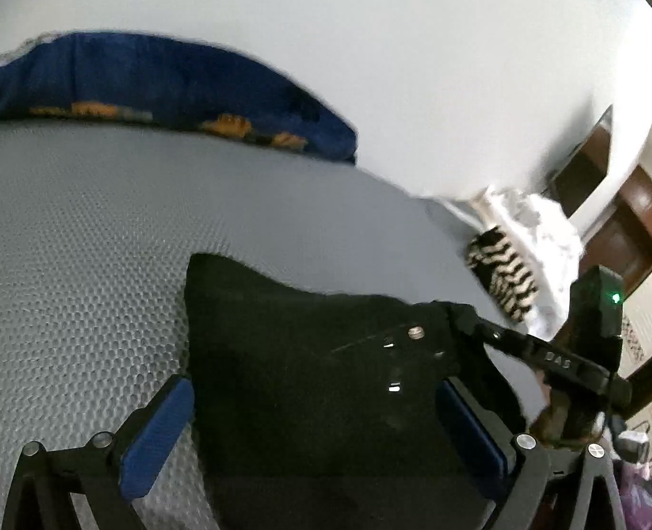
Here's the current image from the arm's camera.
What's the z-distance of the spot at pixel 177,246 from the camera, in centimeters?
20.5 centimeters
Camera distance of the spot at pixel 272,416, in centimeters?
14.4 centimeters
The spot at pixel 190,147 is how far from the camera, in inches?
12.4 inches
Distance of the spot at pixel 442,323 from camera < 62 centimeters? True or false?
True
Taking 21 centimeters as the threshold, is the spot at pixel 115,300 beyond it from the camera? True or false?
False
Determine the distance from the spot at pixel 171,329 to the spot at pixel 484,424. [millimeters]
169 millimeters
